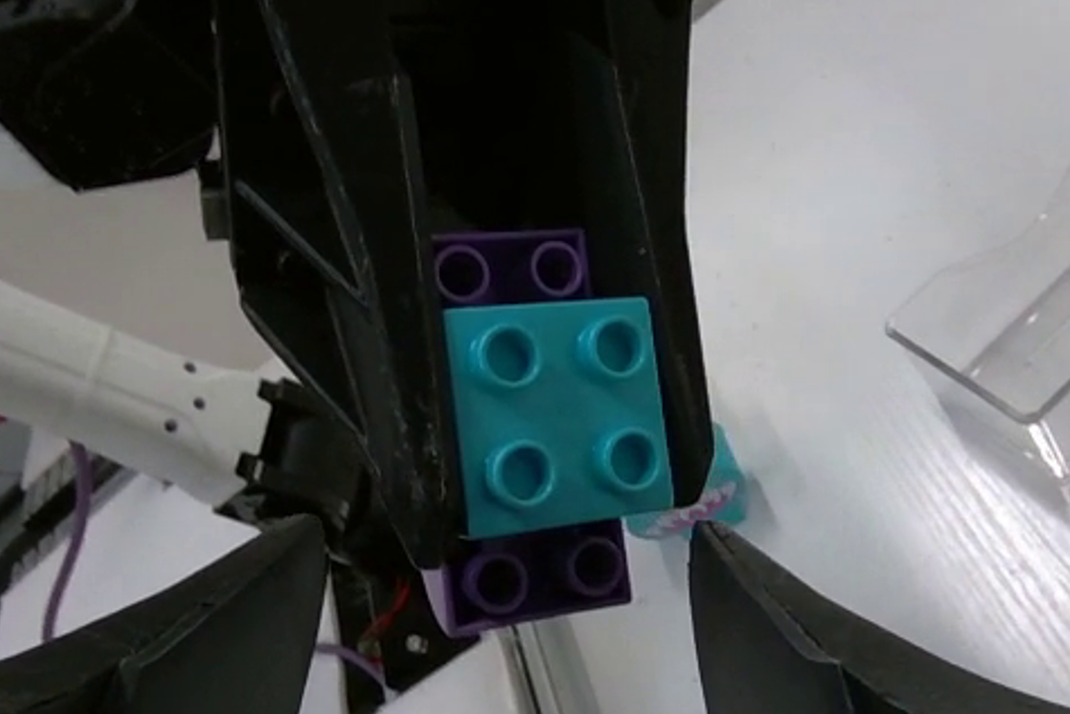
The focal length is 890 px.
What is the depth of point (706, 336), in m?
0.53
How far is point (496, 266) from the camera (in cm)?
14.3
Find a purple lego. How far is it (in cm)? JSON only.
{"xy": [559, 570], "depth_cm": 13.4}
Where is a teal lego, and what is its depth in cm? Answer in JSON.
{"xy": [555, 379], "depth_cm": 12.5}
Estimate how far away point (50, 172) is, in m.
0.27
